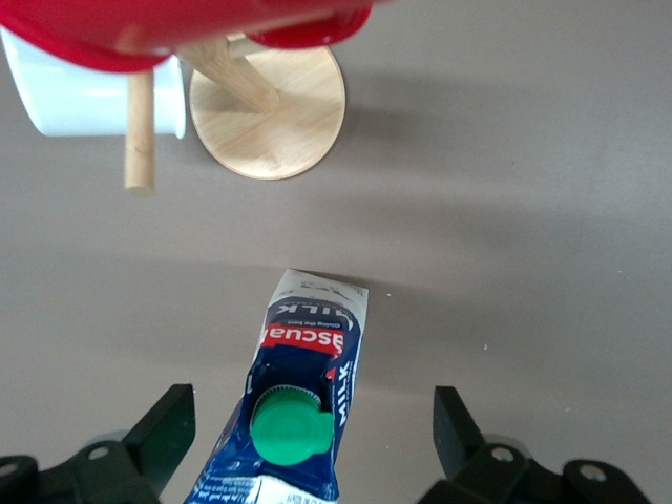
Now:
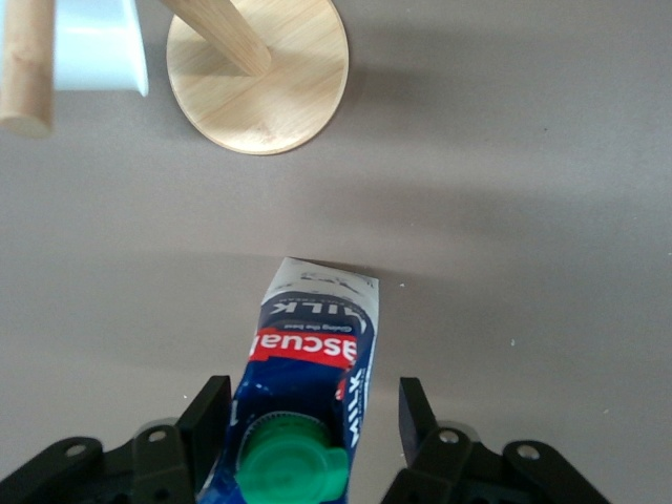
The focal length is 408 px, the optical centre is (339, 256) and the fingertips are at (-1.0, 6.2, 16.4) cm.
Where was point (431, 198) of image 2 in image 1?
[414, 220]
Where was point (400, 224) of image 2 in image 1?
[388, 241]
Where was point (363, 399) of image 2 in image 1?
[351, 388]
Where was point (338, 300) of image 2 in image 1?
[331, 304]
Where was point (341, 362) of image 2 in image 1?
[331, 350]
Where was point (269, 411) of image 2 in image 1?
[275, 384]
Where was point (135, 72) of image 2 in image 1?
[177, 125]
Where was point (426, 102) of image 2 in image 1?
[411, 138]
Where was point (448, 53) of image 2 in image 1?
[430, 97]
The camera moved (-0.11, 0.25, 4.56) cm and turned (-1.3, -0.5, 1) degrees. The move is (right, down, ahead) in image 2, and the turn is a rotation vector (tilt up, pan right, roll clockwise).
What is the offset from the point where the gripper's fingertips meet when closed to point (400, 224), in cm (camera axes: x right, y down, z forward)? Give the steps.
Same point in image 1: (388, 241)
Lens distortion: small
With the camera's turn undone = (388, 241) rotated by (1.3, 0.5, -1) degrees = (391, 231)
Shift in x = 391 − 400 = -9 px, too small to triangulate
Depth ≈ 30.4 cm
Right of the camera = (x − centre x) × depth ÷ focal length = (400 − 339) × 30.4 ÷ 408 = 4.5 cm
Down from the camera = (y − centre y) × depth ÷ focal length = (224 − 256) × 30.4 ÷ 408 = -2.4 cm
Offset = (right, down, depth) − fingertips = (4.5, -2.4, 30.4) − (-1.0, 6.2, 16.4) = (5.5, -8.6, 14.0) cm
Would the fingertips close on that exact spot? no
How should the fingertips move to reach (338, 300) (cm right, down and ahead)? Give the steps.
Same point in image 1: (331, 304)
Lens distortion: small
With the camera's turn undone = (331, 304) rotated by (1.3, 0.5, -1) degrees = (335, 295)
Shift in y = 295 − 300 = -5 px, too small to triangulate
Depth ≈ 20.9 cm
Right of the camera = (x − centre x) × depth ÷ focal length = (338 − 339) × 20.9 ÷ 408 = -0.1 cm
Down from the camera = (y − centre y) × depth ÷ focal length = (300 − 256) × 20.9 ÷ 408 = 2.3 cm
Offset = (right, down, depth) − fingertips = (-0.1, 2.3, 20.9) − (-1.0, 6.2, 16.4) = (0.9, -3.9, 4.5) cm
Would the fingertips close on that exact spot? no
